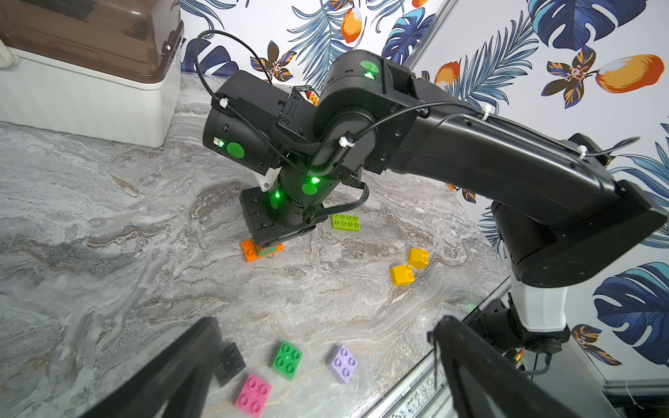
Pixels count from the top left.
In the image from the wrist camera, what shift lines the gripper up on the green square brick @ [289, 356]?
Left: 2.1 inches, down: 9.1 inches
State the distance between the gripper fingertips and the pink square brick @ [252, 401].
10.5 inches
Would the hand remain short of the green square brick @ [289, 356] following a 2 inches forward move along its axis?
Yes
